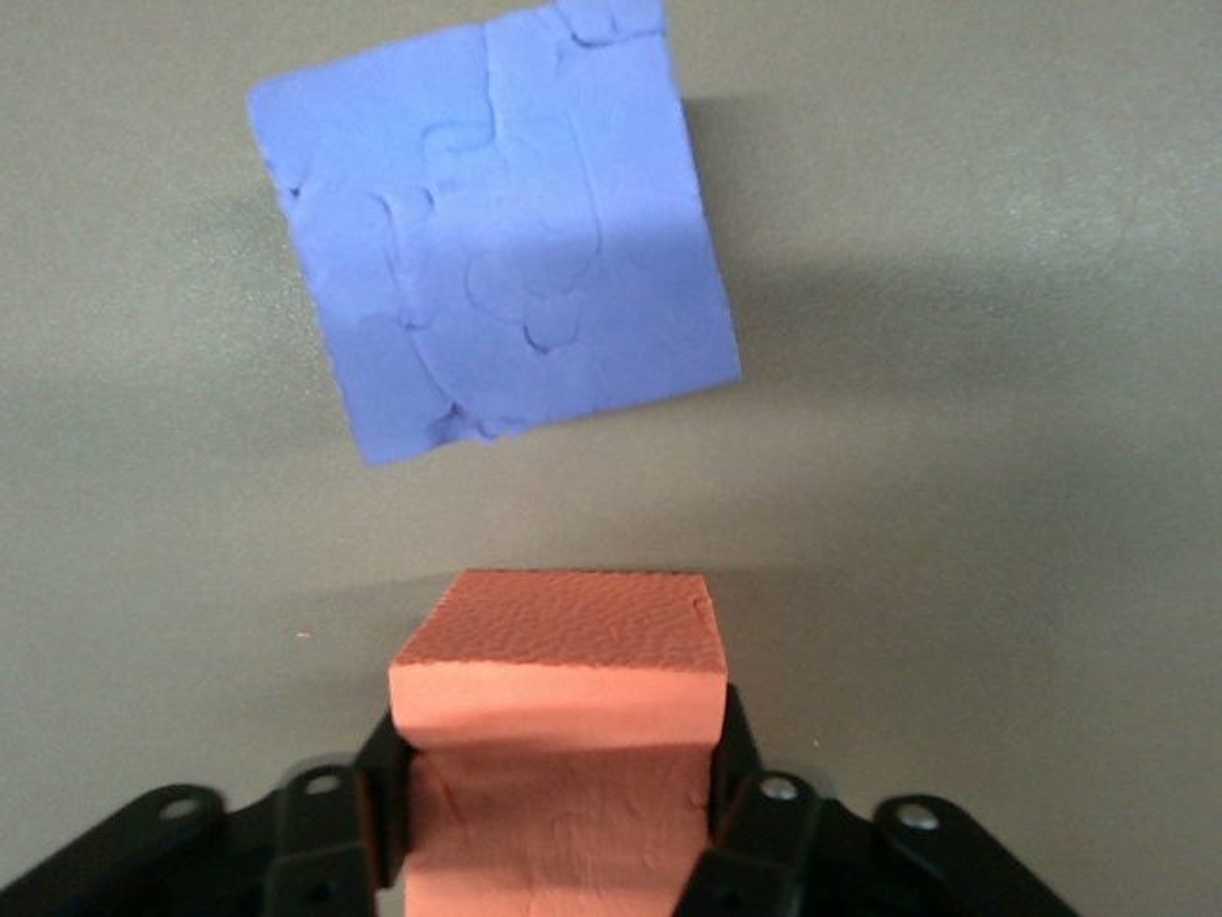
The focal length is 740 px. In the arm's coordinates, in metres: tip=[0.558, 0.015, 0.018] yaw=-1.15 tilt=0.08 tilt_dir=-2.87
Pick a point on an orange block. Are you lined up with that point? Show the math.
Orange block: pixel (558, 690)
Where the gripper would land: (570, 746)
Gap right in the image ≈ 0.000 m
Gap up in the image ≈ 0.027 m
Image right, in the arm's axes = (cos(yaw), sin(yaw)) = (cos(-1.15), sin(-1.15)) = (0.408, -0.913)
Image up, in the arm's axes = (-sin(yaw), cos(yaw)) = (0.913, 0.408)
Move = gap right · image right + gap up · image up = 0.000 · (0.408, -0.913) + 0.027 · (0.913, 0.408) = (0.025, 0.011) m
New position = tip + move = (0.558, 0.015) + (0.025, 0.011) = (0.583, 0.026) m
Length of the move = √(0.025² + 0.011²) = 0.027 m
Lined up (within 0.02 m)? 0.027 ≥ 0.02, so no
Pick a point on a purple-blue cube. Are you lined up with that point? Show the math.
Purple-blue cube: pixel (491, 232)
Where the gripper would land: (570, 746)
Gap right in the image ≈ -0.006 m
Gap up in the image ≈ 0.104 m
Image right, in the arm's axes = (cos(yaw), sin(yaw)) = (cos(-1.15), sin(-1.15)) = (0.408, -0.913)
Image up, in the arm's axes = (-sin(yaw), cos(yaw)) = (0.913, 0.408)
Move = gap right · image right + gap up · image up = -0.006 · (0.408, -0.913) + 0.104 · (0.913, 0.408) = (0.093, 0.048) m
New position = tip + move = (0.558, 0.015) + (0.093, 0.048) = (0.651, 0.063) m
Length of the move = √(0.093² + 0.048²) = 0.105 m
Lined up (within 0.02 m)? 0.105 ≥ 0.02, so no
